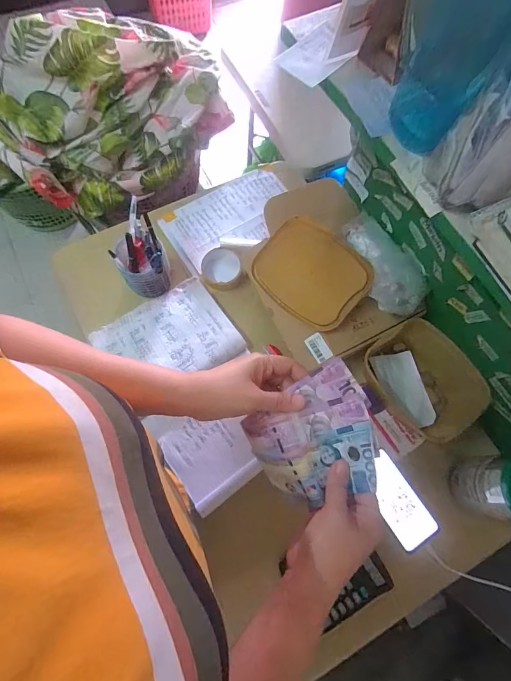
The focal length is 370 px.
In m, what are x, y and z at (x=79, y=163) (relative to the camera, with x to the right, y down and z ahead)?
(-0.388, -0.391, 0.808)

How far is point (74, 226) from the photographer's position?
152.5 centimetres

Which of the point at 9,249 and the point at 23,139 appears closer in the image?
the point at 23,139

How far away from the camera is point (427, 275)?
633 mm

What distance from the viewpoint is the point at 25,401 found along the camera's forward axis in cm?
20.5

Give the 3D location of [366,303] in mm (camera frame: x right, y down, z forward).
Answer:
(205, -68, 676)

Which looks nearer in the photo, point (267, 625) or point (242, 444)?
point (267, 625)

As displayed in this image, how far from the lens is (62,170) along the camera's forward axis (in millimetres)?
822

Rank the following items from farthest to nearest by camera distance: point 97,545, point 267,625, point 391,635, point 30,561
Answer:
point 391,635, point 267,625, point 97,545, point 30,561

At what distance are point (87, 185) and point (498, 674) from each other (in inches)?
62.57

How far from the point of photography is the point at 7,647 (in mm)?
140

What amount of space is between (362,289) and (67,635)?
1.916ft

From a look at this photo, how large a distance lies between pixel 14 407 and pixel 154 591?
0.129 metres

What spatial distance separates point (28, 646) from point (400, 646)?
137.9 cm

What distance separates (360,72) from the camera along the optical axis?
47.1 centimetres

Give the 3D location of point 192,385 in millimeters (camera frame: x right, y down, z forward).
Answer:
(-62, 44, 361)

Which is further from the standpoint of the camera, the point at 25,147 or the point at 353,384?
the point at 25,147

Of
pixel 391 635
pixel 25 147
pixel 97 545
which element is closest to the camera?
pixel 97 545

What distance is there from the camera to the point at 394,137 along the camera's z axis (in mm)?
433

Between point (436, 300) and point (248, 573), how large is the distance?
0.545 meters

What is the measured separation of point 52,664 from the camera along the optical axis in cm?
15.2

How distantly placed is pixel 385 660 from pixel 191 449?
3.424 ft

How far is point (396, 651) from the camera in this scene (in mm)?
1120
